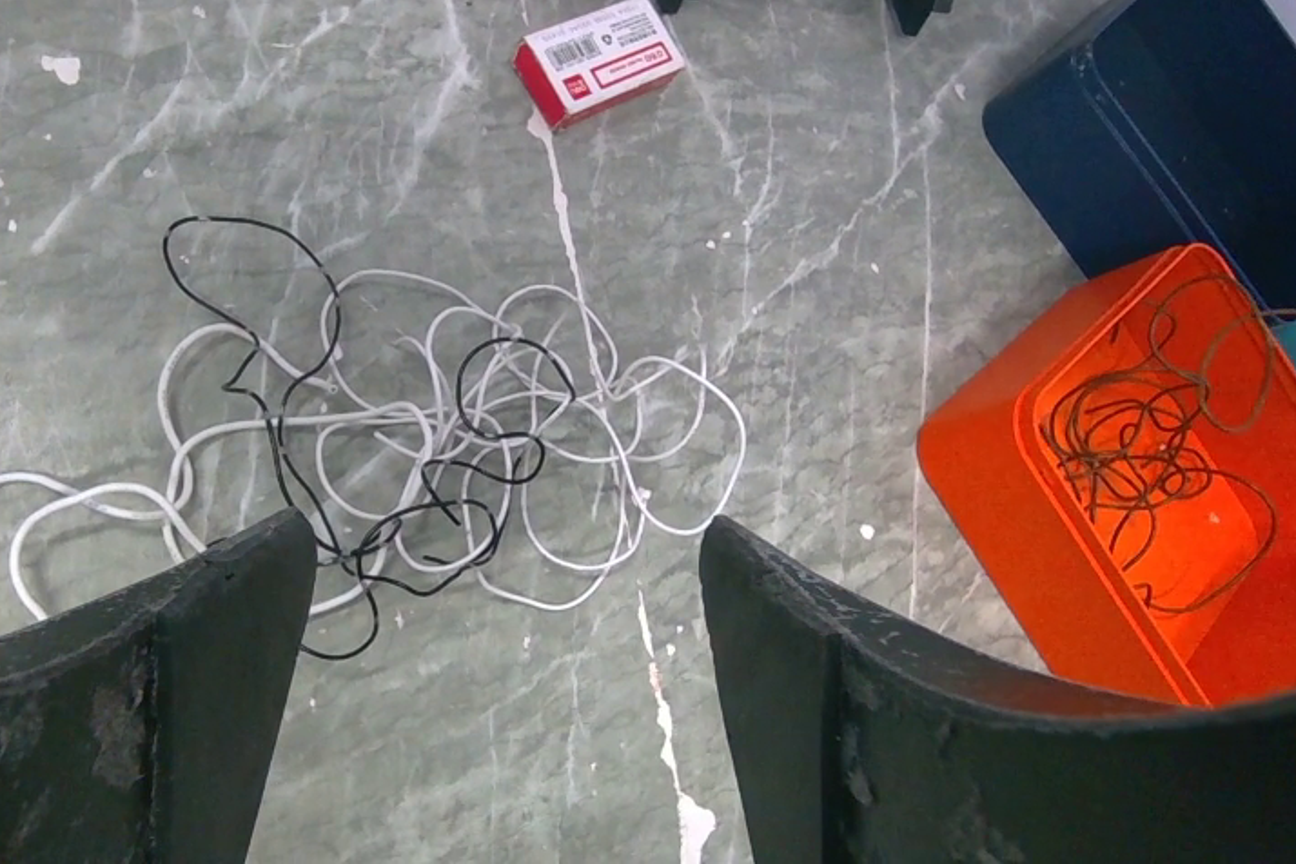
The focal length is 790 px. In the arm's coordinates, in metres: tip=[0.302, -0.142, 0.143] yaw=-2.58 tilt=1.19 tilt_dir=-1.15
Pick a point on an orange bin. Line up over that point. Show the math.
Orange bin: pixel (1097, 574)
Going straight down, the gripper lands at: (386, 580)
Error right in the image ~ 0.280 m
Error up in the image ~ 0.011 m
Image right, in the arm's axes = (cos(yaw), sin(yaw)) = (cos(-2.58), sin(-2.58)) = (-0.846, -0.533)
Image up, in the arm's axes = (-sin(yaw), cos(yaw)) = (0.533, -0.846)
Move = error right * image right + error up * image up = 0.280 * (-0.846, -0.533) + 0.011 * (0.533, -0.846) = (-0.231, -0.159) m
Target = tip + move = (0.302, -0.142) + (-0.231, -0.159) = (0.071, -0.301) m
Distance to move = sqrt((-0.231)**2 + (-0.159)**2) = 0.280 m
Lined up before the move (within 0.02 m)? 0.280 >= 0.02, so no
